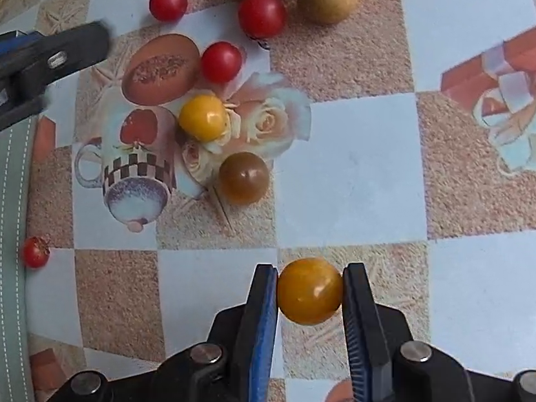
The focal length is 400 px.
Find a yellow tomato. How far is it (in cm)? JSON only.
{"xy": [308, 283], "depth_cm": 11.0}
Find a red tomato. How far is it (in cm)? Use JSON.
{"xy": [261, 11], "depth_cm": 16.7}
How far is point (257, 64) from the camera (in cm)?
18.6
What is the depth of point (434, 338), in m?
0.153
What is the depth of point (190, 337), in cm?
18.1
